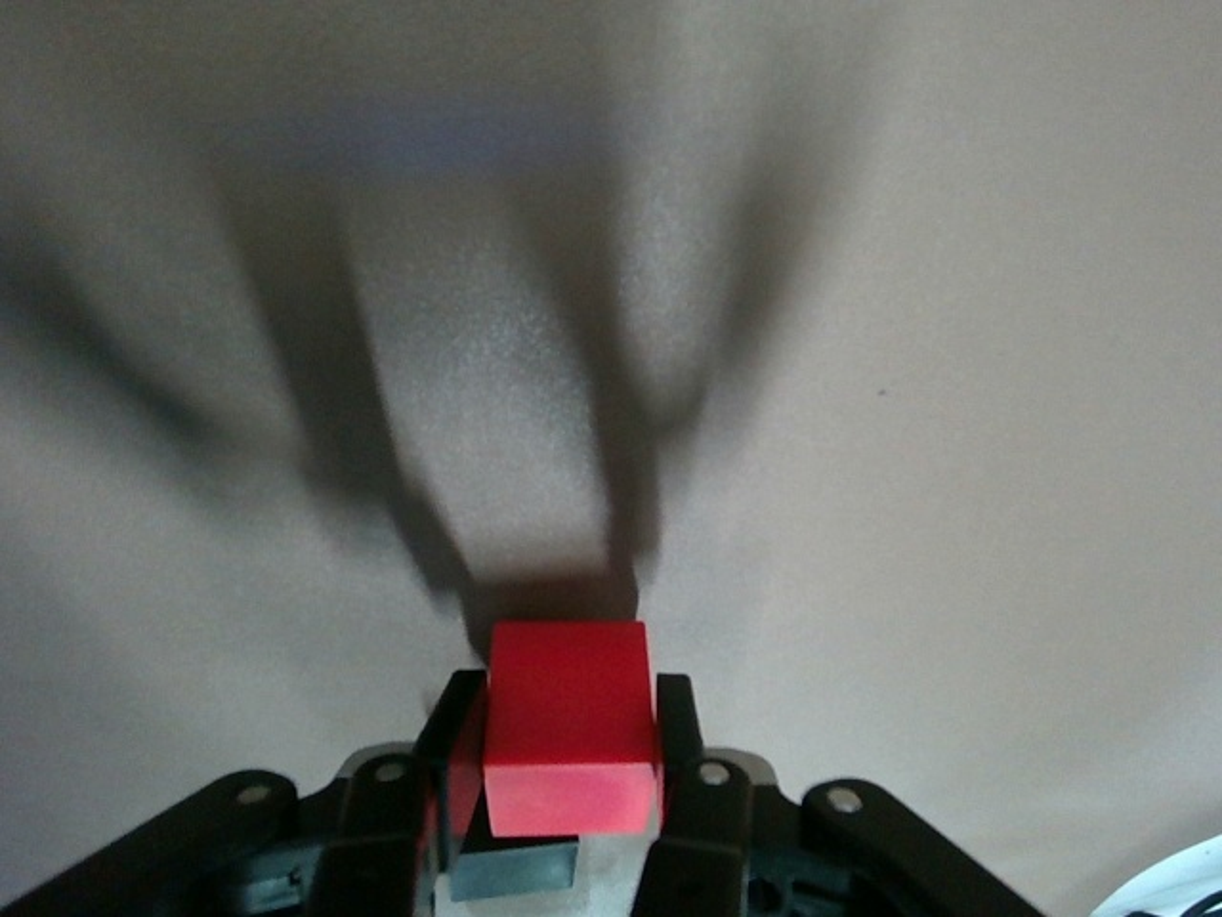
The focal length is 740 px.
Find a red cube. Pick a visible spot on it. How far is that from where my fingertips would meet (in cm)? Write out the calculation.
Where the fingertips would meet: at (570, 746), depth ≈ 16.4 cm
Red cube: at (569, 736), depth ≈ 14.3 cm
Forward = object depth - fingertip depth = 14.3 - 16.4 = -2.1 cm
Right of the fingertips ≈ 0.1 cm
Down from the fingertips ≈ -1.0 cm
Distance = sqrt(forward^2 + right^2 + down^2) = sqrt((-2.1)^2 + 0.1^2 + (-1.0)^2) = 2.3 cm
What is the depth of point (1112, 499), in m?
0.163
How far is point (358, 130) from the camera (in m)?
0.090
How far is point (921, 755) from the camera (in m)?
0.245
